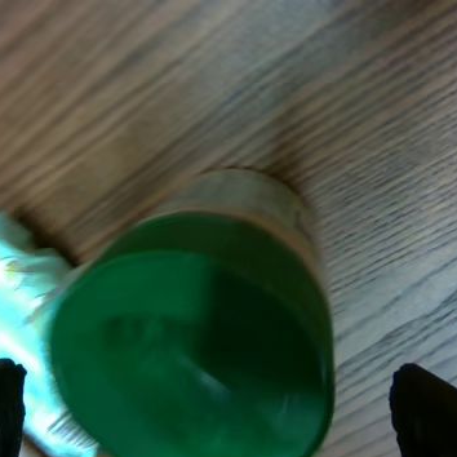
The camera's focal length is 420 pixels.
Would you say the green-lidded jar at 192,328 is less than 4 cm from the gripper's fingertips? Yes.
